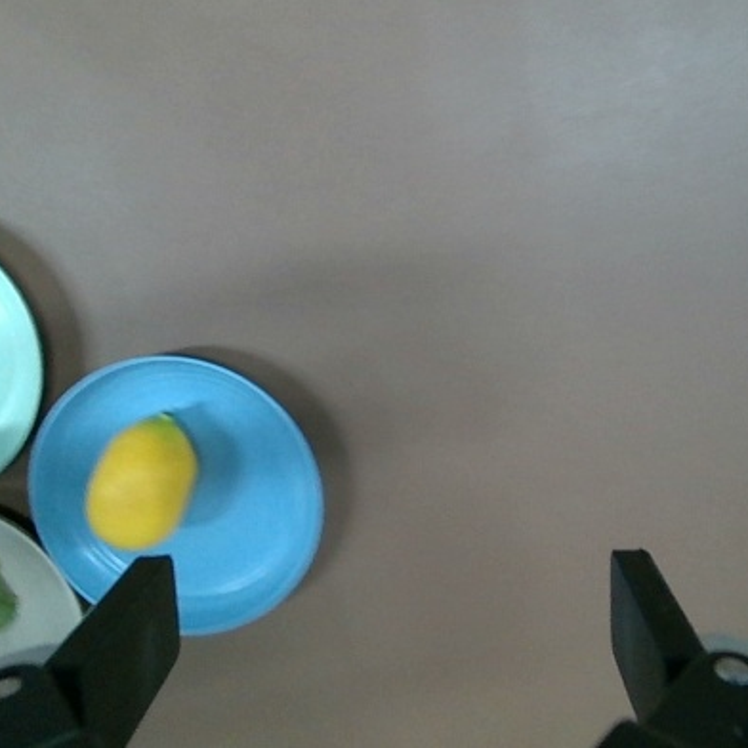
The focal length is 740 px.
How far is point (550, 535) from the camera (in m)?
0.513
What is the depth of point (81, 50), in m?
0.471
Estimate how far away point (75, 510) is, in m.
0.504
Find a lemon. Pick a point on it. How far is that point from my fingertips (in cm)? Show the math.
Where the fingertips would meet: pixel (396, 562), depth ≈ 16.4 cm
Lemon: pixel (142, 481), depth ≈ 45.8 cm
Forward = object depth − fingertip depth = 45.8 − 16.4 = 29.4 cm
Right of the fingertips ≈ -17.8 cm
Down from the fingertips ≈ 5.8 cm
Straight-line distance = √(forward² + right² + down²) = √(29.4² + (-17.8)² + 5.8²) = 34.9 cm
